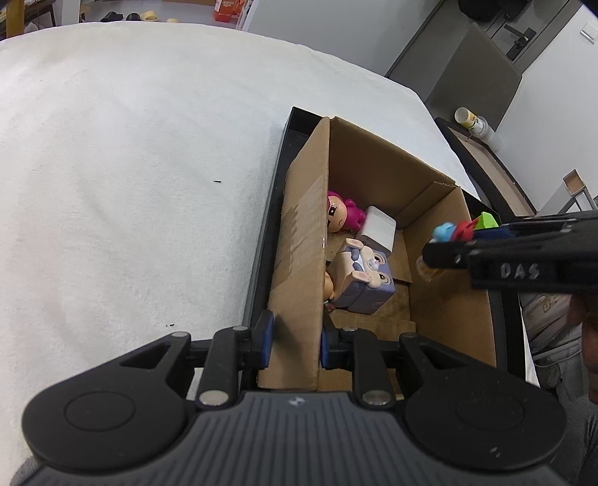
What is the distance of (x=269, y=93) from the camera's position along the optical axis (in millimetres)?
382

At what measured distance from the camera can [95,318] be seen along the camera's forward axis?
0.161m

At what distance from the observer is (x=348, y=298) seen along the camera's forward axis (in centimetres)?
21.9

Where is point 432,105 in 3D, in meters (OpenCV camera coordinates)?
(0.449, -0.482, 0.748)

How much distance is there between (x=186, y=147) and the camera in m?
0.267

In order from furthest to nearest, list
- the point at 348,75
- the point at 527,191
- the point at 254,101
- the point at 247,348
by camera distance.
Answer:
the point at 527,191, the point at 348,75, the point at 254,101, the point at 247,348

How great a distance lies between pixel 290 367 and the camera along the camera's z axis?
0.133 metres

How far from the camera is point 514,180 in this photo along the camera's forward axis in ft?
2.593

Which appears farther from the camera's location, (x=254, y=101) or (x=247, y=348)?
(x=254, y=101)

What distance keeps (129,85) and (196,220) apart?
253mm

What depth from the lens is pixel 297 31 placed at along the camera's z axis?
123.4cm

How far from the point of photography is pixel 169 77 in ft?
1.047

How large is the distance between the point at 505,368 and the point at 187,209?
48.9 cm

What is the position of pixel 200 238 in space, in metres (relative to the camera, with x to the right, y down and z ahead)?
(-0.081, -0.011, 0.226)

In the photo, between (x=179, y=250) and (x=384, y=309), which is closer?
(x=179, y=250)

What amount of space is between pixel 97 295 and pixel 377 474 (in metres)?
0.210

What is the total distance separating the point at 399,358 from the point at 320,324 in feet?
0.142

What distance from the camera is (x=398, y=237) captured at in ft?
1.022

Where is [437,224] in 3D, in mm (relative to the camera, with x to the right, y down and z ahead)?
(148, -28, 266)

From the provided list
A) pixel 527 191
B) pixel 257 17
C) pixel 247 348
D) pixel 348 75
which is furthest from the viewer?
pixel 257 17

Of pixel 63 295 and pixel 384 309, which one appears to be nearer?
pixel 63 295

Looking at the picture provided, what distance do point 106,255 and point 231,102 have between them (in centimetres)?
26.4

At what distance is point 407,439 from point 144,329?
185 mm
